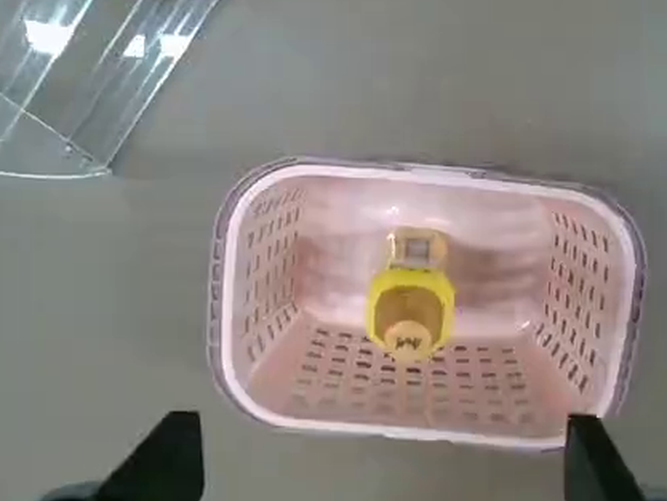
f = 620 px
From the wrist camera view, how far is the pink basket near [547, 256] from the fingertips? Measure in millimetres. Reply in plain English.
Straight-line range from the fingertips to the pink basket: 448 millimeters.

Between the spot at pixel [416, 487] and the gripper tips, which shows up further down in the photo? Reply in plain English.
In the photo, the spot at pixel [416, 487] appears further down.

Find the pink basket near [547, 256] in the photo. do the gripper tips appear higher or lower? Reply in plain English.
The gripper tips are lower in the photo.

